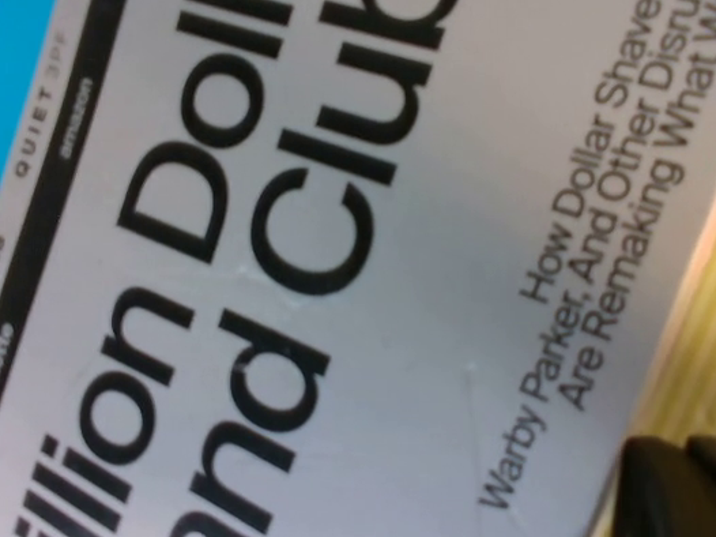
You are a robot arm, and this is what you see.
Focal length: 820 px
what depth is pixel (339, 534) at
Roughly is fine.
about 0.14 metres
Depth to pixel (407, 214), please. Roughly is fine.
about 0.13 metres
Let me know the depth of pixel (426, 164). Roughly is fine.
about 0.13 metres
Does the camera see pixel (554, 269) at a greater distance than pixel (207, 261)? Return a boolean.
false
